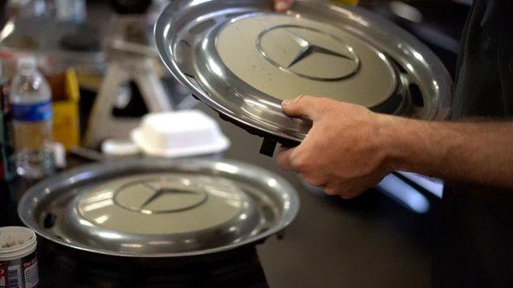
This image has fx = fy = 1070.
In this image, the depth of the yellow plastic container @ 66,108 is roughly 1.85 metres.
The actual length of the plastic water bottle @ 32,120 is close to 0.20 metres.
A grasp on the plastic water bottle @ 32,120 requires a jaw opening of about 0.06 metres.
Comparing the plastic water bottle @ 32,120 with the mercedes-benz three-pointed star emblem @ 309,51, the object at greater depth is the plastic water bottle.
